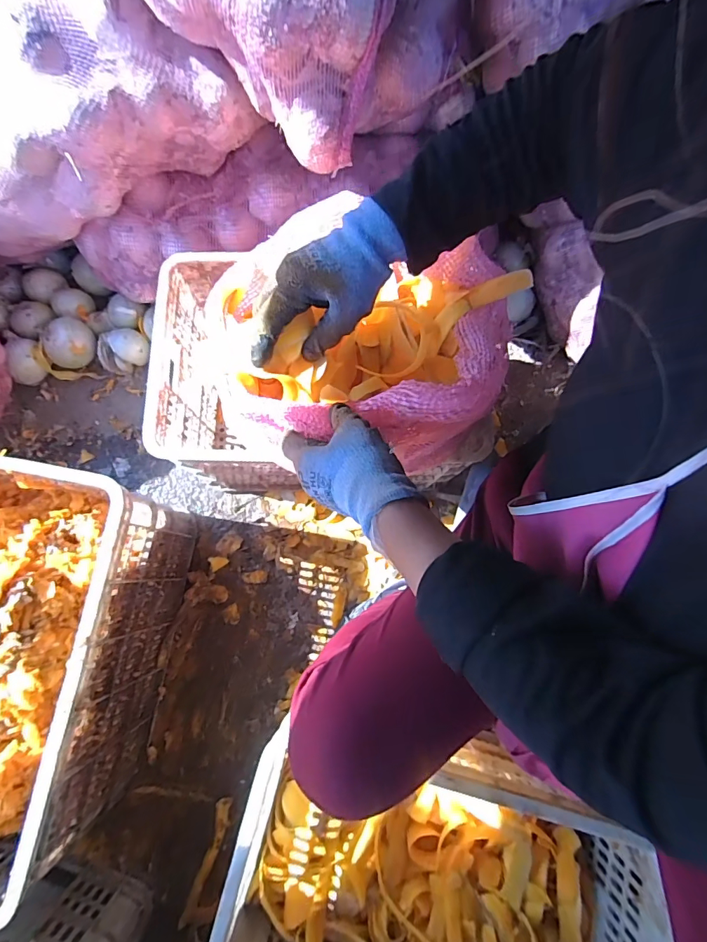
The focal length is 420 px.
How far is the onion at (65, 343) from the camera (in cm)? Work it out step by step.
Edge pixels: (40, 342), (96, 342)
Actual size ~ 11.7 cm
Size in the image = 96 - 40 = 56 px
Distance from the camera = focal length * actual size / size in the image = 420 * 11.7 / 56 = 87.8 cm
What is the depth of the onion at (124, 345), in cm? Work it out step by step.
Edge pixels: (107, 343), (149, 343)
Actual size ~ 8.7 cm
Size in the image = 149 - 107 = 42 px
Distance from the camera = focal length * actual size / size in the image = 420 * 8.7 / 42 = 87.0 cm
